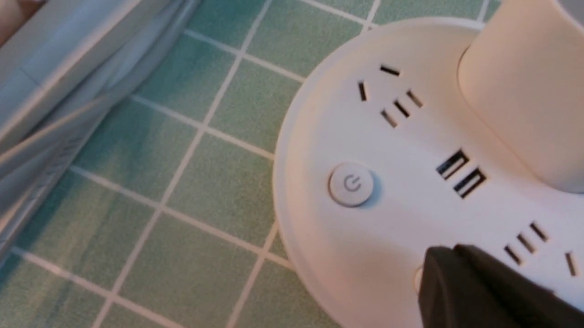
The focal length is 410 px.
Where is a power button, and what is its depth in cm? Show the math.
Pixel: (351, 179)
Edges: (329, 184), (373, 184)
Size in the image = 373 - 329 = 44 px
Real size: about 1.5 cm
Distance = focal length * real size / size in the image = 410 * 1.5 / 44 = 14.0 cm
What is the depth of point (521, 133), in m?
0.135
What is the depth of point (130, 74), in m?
0.175
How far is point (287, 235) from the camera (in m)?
0.143
